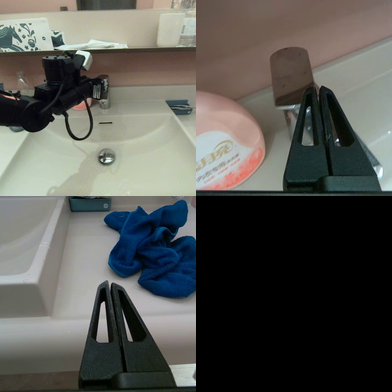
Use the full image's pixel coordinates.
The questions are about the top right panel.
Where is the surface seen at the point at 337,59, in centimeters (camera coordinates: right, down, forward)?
(7.9, -6.8, 31.4)

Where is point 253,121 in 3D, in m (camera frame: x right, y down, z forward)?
(-0.052, 0.030, 0.234)

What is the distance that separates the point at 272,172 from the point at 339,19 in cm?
26.5

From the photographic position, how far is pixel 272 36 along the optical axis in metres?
0.254

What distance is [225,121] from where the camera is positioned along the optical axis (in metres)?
0.197

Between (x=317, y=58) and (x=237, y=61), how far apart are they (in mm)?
136

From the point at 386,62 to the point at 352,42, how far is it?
0.321 ft

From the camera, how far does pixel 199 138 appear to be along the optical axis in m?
0.185

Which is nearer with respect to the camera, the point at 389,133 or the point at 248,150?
the point at 248,150

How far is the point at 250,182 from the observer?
27.4 centimetres

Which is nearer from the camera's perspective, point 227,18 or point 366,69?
point 227,18

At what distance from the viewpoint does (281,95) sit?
0.143 metres

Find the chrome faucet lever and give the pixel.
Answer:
(290, 76)

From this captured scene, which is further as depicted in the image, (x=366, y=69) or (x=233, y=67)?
(x=366, y=69)

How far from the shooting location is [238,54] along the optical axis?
0.808ft

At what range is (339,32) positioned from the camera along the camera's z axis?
0.984 feet

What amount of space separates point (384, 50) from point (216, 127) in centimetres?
32.0

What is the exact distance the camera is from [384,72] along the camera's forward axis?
37.8 cm
